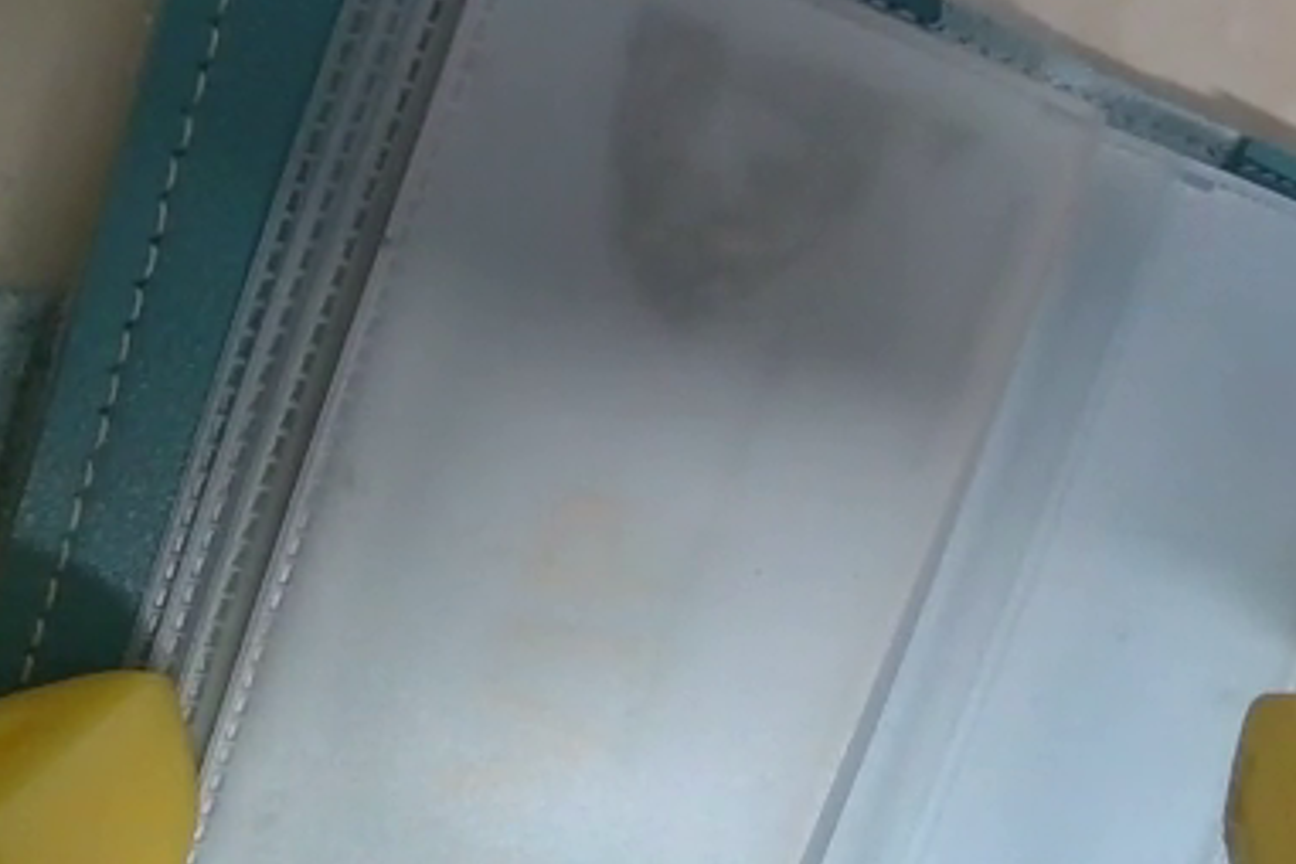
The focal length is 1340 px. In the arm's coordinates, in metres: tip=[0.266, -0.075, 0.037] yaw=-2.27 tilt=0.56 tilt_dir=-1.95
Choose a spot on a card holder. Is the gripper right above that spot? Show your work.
Card holder: pixel (147, 290)
Going straight down, the gripper lands at: (598, 629)
Offset right in the image ≈ -0.031 m
Offset up in the image ≈ 0.032 m
Image right, in the arm's axes = (cos(yaw), sin(yaw)) = (cos(-2.27), sin(-2.27)) = (-0.644, -0.765)
Image up, in the arm's axes = (-sin(yaw), cos(yaw)) = (0.765, -0.644)
Move = offset right × image right + offset up × image up = -0.031 × (-0.644, -0.765) + 0.032 × (0.765, -0.644) = (0.044, 0.003) m
Goal = tip + move = (0.266, -0.075) + (0.044, 0.003) = (0.310, -0.072) m
Length of the move = √(0.044² + 0.003²) = 0.044 m
Lined up (within 0.02 m)? 0.044 ≥ 0.02, so no
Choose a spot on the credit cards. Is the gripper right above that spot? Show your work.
Credit cards: pixel (654, 525)
Going straight down, the gripper lands at: (598, 629)
Offset right in the image ≈ 0.005 m
Offset up in the image ≈ 0.008 m
Image right, in the arm's axes = (cos(yaw), sin(yaw)) = (cos(-2.27), sin(-2.27)) = (-0.644, -0.765)
Image up, in the arm's axes = (-sin(yaw), cos(yaw)) = (0.765, -0.644)
Move = offset right × image right + offset up × image up = 0.005 × (-0.644, -0.765) + 0.008 × (0.765, -0.644) = (0.003, -0.009) m
Goal = tip + move = (0.266, -0.075) + (0.003, -0.009) = (0.269, -0.084) m
Length of the move = √(0.003² + (-0.009)²) = 0.009 m
Lined up (within 0.02 m)? 0.009 < 0.02, so yes
